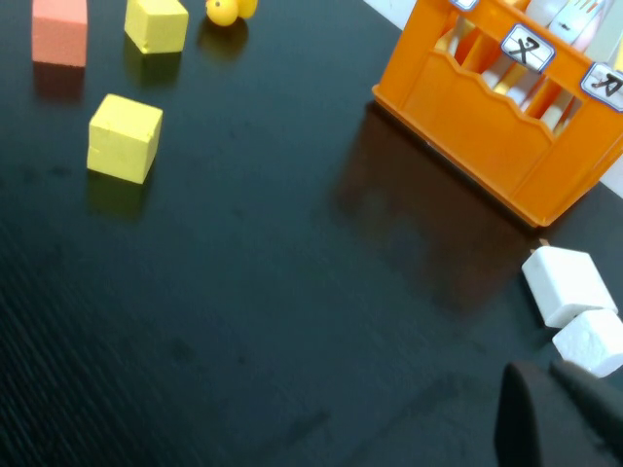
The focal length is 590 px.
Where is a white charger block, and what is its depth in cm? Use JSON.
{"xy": [563, 277], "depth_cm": 39.8}
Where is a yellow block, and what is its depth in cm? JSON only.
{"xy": [124, 126], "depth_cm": 34.0}
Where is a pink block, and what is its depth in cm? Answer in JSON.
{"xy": [59, 19], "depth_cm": 39.5}
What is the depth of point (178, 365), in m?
0.292
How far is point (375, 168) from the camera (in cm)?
45.6
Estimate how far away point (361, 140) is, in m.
0.474
